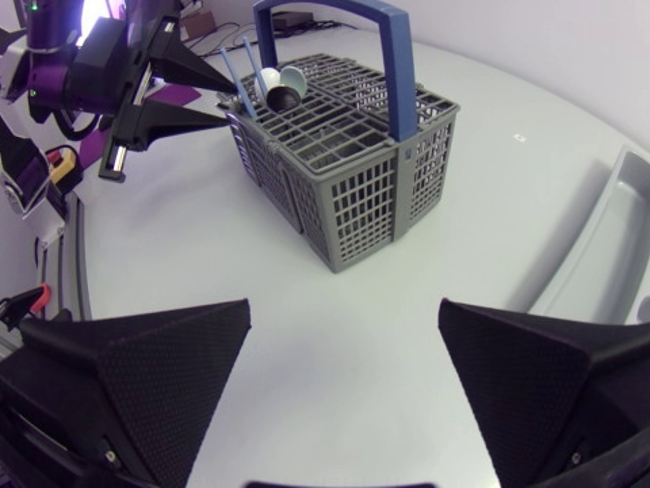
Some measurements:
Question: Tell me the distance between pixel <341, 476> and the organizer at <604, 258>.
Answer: 33.4 cm

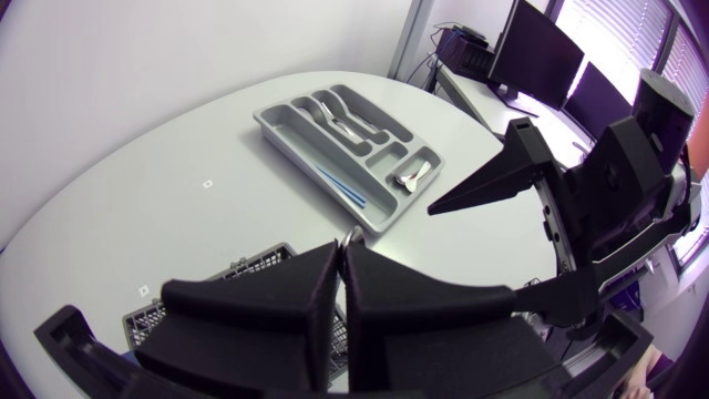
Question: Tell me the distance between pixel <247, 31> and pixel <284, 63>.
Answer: 19.6 cm

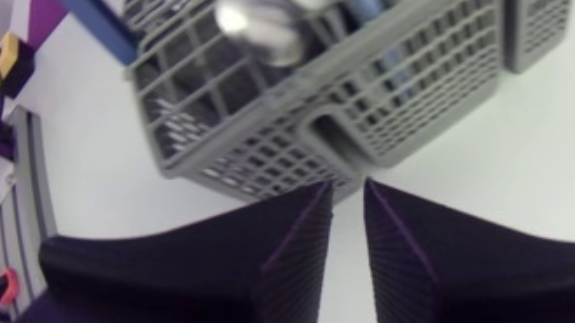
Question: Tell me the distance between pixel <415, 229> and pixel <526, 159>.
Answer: 16.9 cm

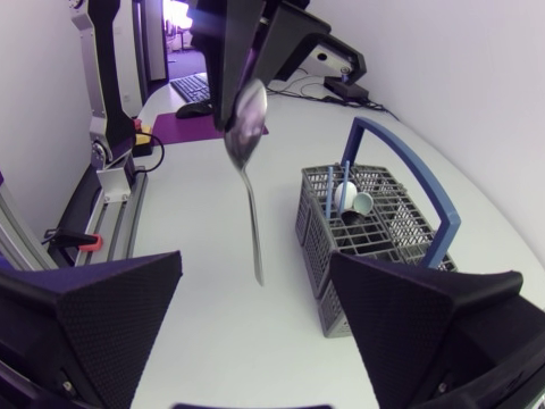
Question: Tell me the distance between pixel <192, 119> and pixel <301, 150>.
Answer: 38.4 cm

